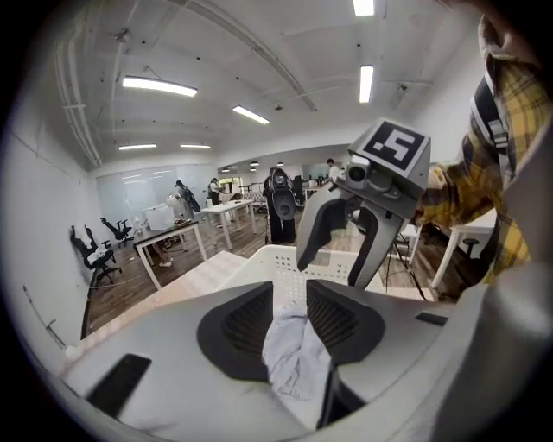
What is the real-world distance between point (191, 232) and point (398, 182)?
4.15 metres

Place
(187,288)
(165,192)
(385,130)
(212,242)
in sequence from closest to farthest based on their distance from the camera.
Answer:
1. (385,130)
2. (187,288)
3. (212,242)
4. (165,192)

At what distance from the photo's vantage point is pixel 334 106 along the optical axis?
315.6cm

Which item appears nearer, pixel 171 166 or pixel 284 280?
pixel 284 280

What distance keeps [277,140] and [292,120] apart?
0.88 meters

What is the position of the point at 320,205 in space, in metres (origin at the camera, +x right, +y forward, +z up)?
(0.039, 0.140, 0.012)

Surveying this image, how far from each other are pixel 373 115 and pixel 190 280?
5061mm

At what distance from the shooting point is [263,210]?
4.68 meters

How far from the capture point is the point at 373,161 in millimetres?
102

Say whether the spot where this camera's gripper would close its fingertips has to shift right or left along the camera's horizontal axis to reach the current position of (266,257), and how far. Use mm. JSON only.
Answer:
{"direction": "left", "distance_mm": 56}

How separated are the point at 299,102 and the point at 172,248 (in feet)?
16.65

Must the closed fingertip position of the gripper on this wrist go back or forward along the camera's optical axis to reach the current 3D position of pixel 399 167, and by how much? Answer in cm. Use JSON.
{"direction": "back", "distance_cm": 2.3}

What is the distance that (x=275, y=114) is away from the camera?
12.385 feet

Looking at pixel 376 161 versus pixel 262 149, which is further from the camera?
pixel 262 149

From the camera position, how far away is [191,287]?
434 mm

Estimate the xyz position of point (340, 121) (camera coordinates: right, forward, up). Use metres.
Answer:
(1.695, 3.304, 2.956)

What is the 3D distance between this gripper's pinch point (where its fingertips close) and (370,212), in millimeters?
95

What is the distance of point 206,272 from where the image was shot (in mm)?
535

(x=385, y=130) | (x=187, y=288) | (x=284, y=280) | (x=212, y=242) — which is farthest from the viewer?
(x=212, y=242)

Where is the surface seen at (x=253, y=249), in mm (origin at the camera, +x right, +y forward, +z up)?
(-553, 2208, -574)

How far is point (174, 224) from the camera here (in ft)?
4.38

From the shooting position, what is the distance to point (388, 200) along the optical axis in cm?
10.6

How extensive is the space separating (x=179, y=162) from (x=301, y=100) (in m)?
5.28

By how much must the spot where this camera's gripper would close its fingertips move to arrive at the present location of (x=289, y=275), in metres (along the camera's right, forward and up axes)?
(0.002, 0.212, -0.102)

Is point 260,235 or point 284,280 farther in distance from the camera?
point 260,235

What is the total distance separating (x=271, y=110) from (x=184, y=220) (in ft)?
13.67

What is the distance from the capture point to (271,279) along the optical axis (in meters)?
0.34
